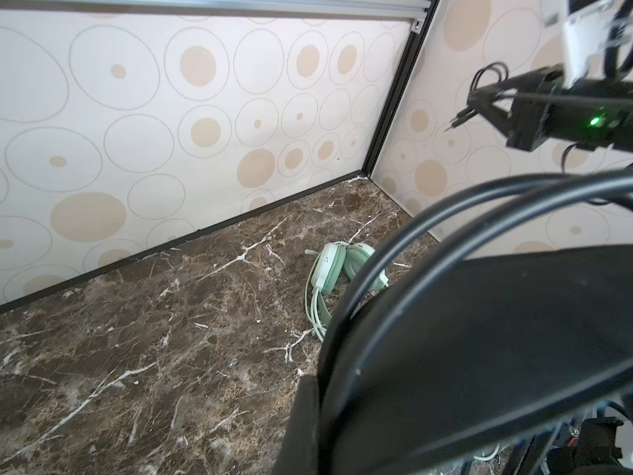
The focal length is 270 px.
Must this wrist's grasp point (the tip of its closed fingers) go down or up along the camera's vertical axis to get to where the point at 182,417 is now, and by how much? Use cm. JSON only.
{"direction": "down", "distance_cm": 20.7}

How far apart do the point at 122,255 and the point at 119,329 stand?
16.6cm

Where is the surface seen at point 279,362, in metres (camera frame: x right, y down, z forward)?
(-0.066, 0.213, 0.486)

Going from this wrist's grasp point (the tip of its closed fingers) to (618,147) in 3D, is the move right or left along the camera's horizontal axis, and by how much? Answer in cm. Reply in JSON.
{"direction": "right", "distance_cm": 28.5}

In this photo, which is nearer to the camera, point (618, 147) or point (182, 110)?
point (618, 147)

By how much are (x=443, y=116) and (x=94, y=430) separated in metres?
0.918

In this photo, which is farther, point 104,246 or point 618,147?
point 104,246

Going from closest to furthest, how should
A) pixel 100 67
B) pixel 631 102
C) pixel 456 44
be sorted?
pixel 631 102 < pixel 100 67 < pixel 456 44

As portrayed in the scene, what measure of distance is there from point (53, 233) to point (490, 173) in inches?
36.28

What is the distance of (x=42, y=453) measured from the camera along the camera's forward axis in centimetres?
36.6

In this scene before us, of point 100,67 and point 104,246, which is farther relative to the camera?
point 104,246

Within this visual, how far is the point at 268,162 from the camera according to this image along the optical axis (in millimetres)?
670

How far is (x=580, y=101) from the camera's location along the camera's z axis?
24.7 cm

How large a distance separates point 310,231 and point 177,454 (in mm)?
470

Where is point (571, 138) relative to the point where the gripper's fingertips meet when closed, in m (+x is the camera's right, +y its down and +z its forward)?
(0.262, -0.147, 0.171)

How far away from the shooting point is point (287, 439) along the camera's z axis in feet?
0.225

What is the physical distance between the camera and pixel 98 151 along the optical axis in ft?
1.416

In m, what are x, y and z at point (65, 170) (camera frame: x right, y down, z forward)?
(-0.387, -0.097, 0.422)

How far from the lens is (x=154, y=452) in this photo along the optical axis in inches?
15.12

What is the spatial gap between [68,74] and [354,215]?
0.611 metres

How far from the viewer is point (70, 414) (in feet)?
1.295

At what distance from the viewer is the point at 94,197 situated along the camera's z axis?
47.3 centimetres

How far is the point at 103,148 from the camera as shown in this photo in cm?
43.3

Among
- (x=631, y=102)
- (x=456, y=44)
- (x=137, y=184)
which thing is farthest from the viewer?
(x=456, y=44)

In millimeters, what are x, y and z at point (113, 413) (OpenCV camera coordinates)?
(-301, 244, 404)

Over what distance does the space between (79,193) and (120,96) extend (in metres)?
0.172

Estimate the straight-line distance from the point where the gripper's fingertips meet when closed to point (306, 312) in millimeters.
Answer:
466
